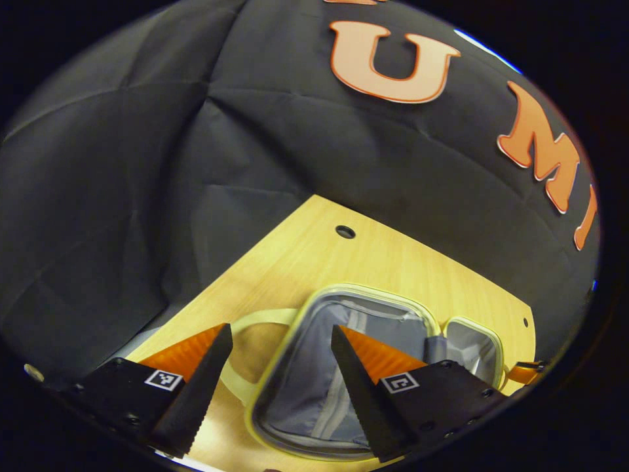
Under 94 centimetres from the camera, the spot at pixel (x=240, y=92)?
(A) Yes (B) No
(A) Yes
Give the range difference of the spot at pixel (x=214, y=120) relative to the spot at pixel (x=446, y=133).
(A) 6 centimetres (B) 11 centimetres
(B) 11 centimetres
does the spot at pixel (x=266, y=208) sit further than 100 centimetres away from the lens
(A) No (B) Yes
(A) No
